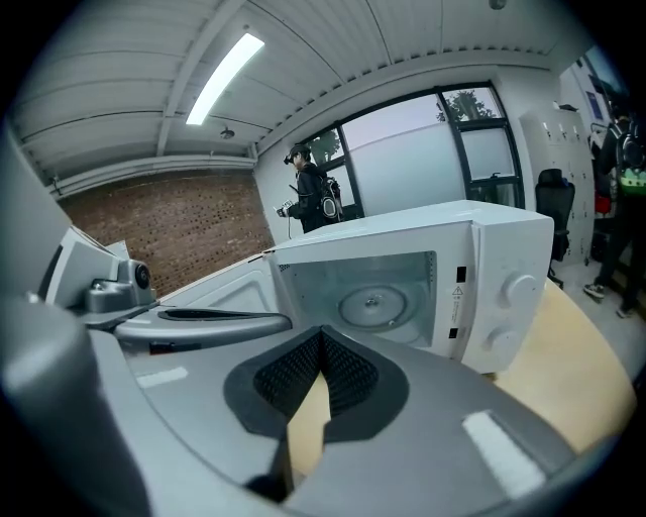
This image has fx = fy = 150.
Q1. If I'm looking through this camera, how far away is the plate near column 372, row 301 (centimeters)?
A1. roughly 38.0 cm

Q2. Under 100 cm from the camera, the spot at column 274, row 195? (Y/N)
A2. N

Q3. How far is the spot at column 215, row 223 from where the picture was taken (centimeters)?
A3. roughly 226.5 cm

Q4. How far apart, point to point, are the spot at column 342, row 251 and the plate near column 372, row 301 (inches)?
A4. roughly 9.1 in

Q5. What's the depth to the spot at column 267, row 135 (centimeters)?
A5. roughly 233.7 cm

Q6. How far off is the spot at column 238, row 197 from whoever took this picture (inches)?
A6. roughly 104.1 in

